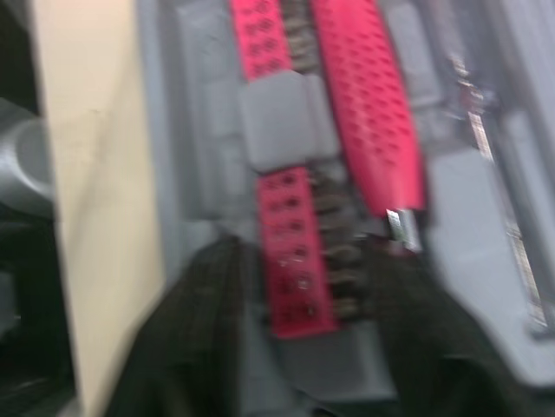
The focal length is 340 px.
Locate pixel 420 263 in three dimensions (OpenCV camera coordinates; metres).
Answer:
(0.033, 0.013, 0.077)

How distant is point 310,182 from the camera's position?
10.1 centimetres

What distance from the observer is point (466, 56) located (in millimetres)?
104

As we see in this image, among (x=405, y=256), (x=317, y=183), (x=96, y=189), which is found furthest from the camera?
(x=96, y=189)

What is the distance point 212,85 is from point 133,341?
0.320 feet

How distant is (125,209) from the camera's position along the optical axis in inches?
5.44

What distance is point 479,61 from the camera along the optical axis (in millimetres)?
102

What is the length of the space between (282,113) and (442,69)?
0.173 ft

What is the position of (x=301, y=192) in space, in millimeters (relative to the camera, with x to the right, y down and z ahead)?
(7, -5, 100)

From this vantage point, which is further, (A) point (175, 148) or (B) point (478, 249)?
(A) point (175, 148)

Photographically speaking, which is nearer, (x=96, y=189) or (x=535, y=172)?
(x=535, y=172)

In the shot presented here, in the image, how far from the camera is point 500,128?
0.318 feet

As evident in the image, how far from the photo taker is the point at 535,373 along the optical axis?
87 millimetres

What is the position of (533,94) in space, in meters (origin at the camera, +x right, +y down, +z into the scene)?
(0.071, -0.031, 0.092)

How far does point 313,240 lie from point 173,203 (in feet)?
0.16

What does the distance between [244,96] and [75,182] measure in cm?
8.8

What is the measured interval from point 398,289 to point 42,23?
0.660ft

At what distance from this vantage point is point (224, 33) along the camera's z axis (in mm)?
130

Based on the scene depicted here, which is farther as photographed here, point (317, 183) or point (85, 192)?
point (85, 192)

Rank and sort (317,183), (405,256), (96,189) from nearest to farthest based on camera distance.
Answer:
1. (405,256)
2. (317,183)
3. (96,189)

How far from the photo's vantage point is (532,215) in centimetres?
9.2

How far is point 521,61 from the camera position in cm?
9.4

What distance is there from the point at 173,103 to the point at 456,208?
0.331 ft
